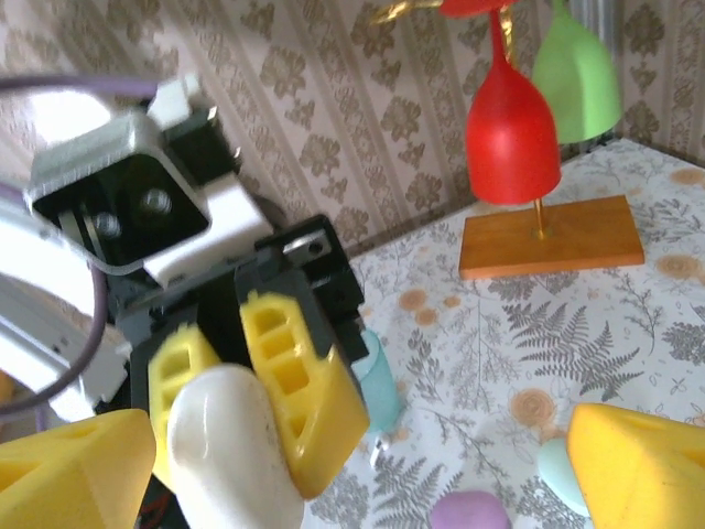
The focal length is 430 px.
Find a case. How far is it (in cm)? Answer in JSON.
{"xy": [231, 457], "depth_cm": 9.7}
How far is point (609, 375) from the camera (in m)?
0.41
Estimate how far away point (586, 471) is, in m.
0.09
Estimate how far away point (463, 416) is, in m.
0.43
